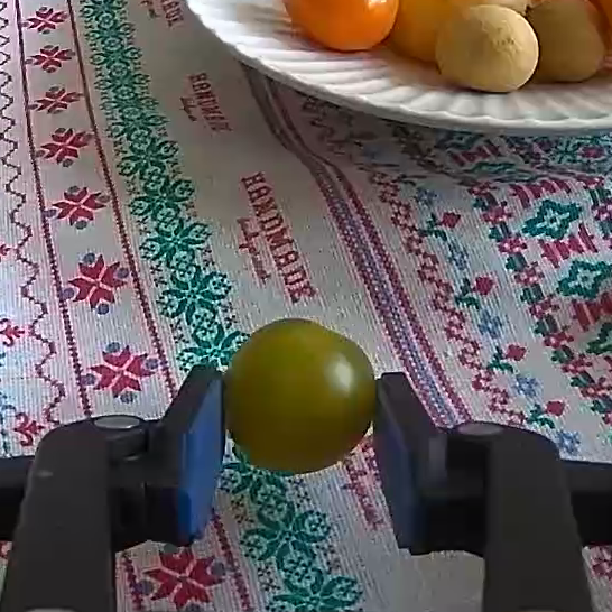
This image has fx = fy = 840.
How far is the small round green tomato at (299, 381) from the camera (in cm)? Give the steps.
True span ≈ 2.8 cm
Edges: (299, 318), (299, 472)
Span in the image = 472 - 318 = 154 px
Distance from the camera = focal length × true span / span in the image = 840 × 2.8 / 154 = 15.3 cm
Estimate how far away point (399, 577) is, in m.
0.158
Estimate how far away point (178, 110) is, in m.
0.270
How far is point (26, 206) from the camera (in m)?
0.239
